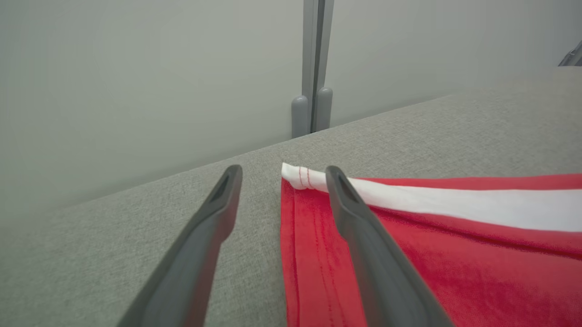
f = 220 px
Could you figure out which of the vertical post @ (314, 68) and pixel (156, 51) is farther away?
Looks like the vertical post @ (314, 68).
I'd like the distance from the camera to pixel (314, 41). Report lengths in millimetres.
Around 426 millimetres.
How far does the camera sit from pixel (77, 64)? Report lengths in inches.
12.5 inches, roughly.
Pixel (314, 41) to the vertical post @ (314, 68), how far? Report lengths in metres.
Somewhere around 0.052 metres.
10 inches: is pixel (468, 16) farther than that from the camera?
yes
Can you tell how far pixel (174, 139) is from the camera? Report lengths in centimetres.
About 45.8 centimetres.
